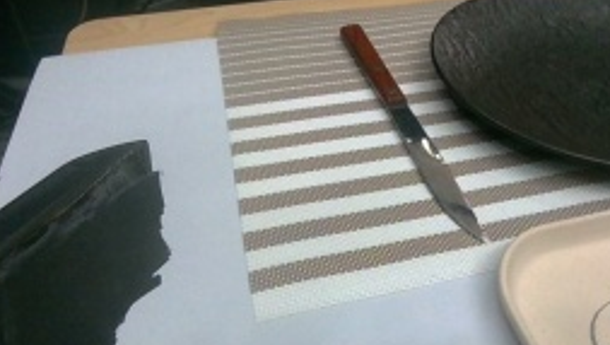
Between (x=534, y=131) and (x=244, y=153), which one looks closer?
(x=534, y=131)

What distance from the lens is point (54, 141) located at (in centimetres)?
31.3

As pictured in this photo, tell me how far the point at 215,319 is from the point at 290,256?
0.041 meters

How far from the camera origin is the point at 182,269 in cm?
24.0

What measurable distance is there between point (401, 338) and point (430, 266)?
0.124 feet

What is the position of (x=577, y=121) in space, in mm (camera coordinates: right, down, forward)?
(156, -29, 283)

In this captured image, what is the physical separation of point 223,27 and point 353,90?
0.145 meters

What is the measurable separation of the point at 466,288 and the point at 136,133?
7.98 inches

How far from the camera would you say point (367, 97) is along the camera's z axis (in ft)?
1.066

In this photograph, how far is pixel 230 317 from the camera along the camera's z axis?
0.220 m

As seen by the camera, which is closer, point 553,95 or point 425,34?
point 553,95

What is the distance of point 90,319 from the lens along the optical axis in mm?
75

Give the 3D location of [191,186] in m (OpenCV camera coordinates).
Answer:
(-0.057, 0.007, 0.278)

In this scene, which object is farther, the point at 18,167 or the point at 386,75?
the point at 386,75

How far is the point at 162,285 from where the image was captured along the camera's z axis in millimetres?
234

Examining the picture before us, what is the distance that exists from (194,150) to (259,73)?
0.082 meters

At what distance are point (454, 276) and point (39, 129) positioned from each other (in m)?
0.250

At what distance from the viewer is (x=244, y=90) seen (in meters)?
0.340

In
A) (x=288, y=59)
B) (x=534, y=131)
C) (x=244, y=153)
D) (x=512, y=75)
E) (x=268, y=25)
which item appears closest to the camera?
(x=534, y=131)

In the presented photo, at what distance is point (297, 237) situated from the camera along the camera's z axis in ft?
0.814

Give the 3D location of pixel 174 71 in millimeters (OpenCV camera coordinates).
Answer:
(-86, -68, 361)

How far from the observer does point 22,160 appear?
0.996 ft

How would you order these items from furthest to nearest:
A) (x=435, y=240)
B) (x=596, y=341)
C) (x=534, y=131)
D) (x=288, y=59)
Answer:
(x=288, y=59) > (x=534, y=131) > (x=435, y=240) > (x=596, y=341)
